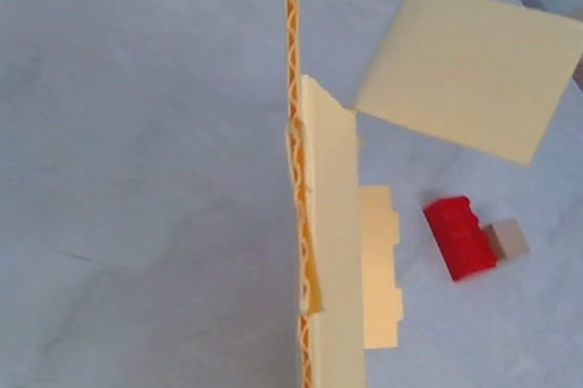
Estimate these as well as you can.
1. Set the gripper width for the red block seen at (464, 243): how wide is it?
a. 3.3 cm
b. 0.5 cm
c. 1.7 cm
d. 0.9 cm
a. 3.3 cm
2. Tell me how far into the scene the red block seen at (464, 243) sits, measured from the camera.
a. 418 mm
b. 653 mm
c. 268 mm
a. 418 mm
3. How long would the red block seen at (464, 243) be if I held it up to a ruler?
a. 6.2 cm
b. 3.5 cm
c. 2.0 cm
a. 6.2 cm
